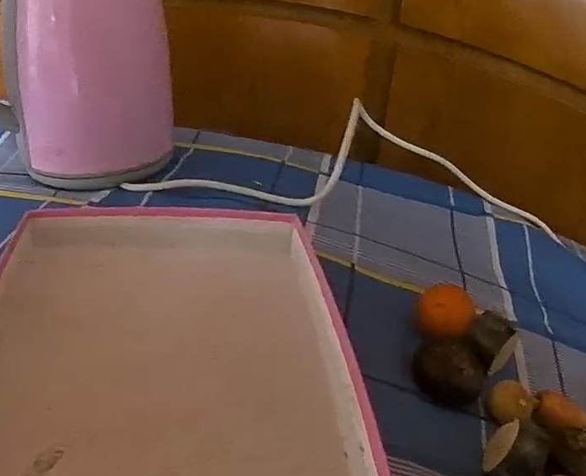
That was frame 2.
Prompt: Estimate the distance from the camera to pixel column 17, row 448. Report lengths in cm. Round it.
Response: 19 cm.

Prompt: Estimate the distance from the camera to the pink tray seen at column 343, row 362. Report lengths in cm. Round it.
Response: 24 cm.

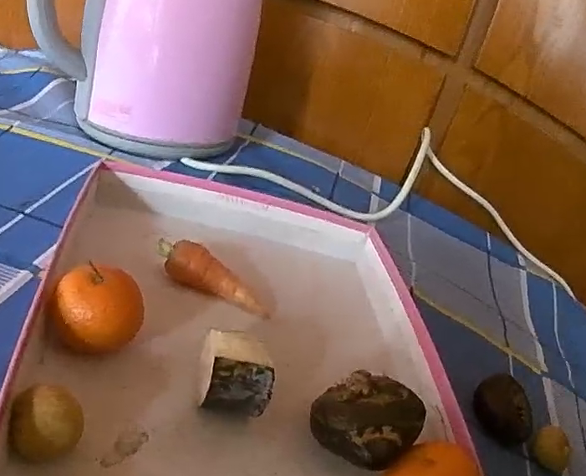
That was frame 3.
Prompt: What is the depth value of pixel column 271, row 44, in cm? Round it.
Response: 54 cm.

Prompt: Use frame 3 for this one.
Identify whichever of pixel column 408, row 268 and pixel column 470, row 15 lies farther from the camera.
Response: Pixel column 470, row 15.

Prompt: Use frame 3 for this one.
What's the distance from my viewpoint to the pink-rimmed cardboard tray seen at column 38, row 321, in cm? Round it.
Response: 18 cm.

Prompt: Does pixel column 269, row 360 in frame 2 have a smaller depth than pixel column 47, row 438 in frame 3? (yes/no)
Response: No.

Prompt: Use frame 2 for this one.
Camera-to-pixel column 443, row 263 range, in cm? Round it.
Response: 42 cm.

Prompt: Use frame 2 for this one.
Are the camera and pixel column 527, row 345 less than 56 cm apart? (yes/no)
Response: Yes.

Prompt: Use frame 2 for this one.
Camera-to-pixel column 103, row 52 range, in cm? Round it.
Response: 37 cm.

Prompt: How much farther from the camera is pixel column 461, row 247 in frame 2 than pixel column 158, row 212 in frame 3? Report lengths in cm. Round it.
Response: 13 cm.

